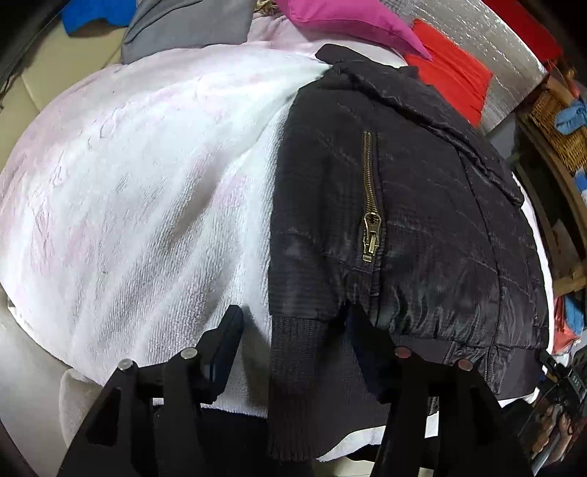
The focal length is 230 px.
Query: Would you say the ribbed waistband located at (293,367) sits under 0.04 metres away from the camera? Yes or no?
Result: No.
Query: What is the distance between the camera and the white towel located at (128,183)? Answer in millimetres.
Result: The white towel located at (128,183) sits about 132 millimetres away.
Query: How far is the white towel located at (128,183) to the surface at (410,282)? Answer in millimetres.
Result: I'd say 210 millimetres.
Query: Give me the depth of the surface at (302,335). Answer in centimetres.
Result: About 9.6 centimetres.
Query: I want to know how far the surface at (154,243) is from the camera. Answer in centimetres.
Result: Somewhere near 11.6 centimetres.
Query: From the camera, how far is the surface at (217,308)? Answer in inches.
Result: 4.4 inches from the camera.
